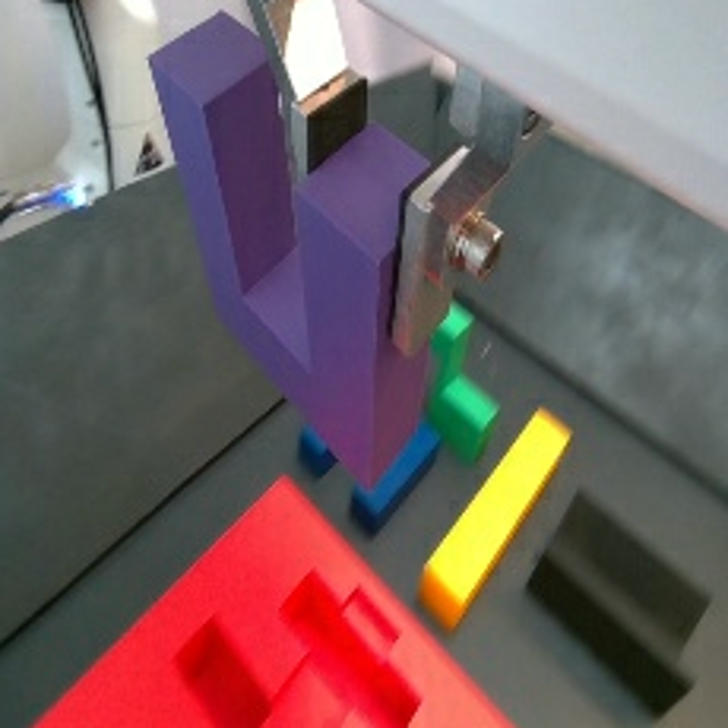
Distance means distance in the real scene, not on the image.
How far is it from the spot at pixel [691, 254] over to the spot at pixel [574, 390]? 169 millimeters
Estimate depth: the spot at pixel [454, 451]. 528 millimeters
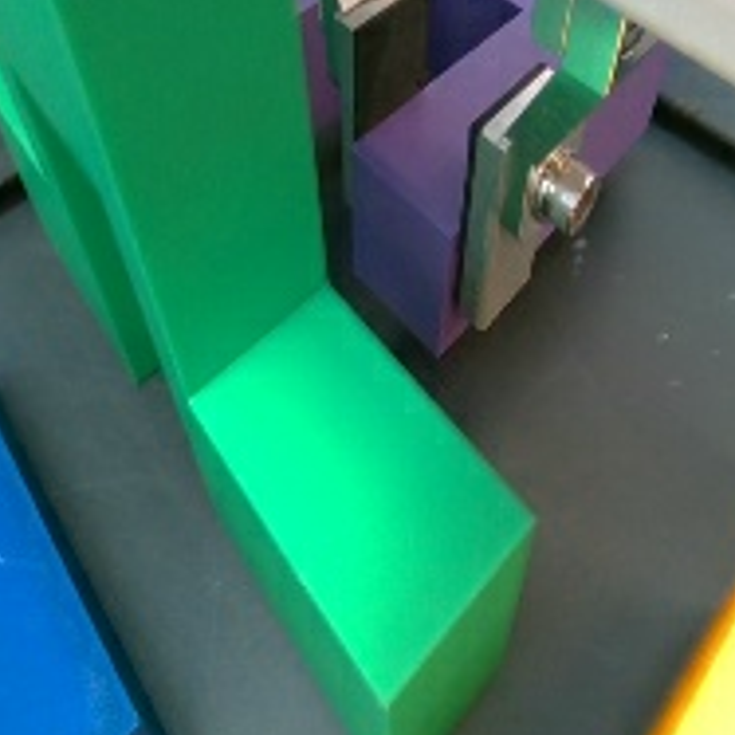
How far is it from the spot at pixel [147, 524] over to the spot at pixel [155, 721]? 40 millimeters
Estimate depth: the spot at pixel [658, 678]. 121 millimeters
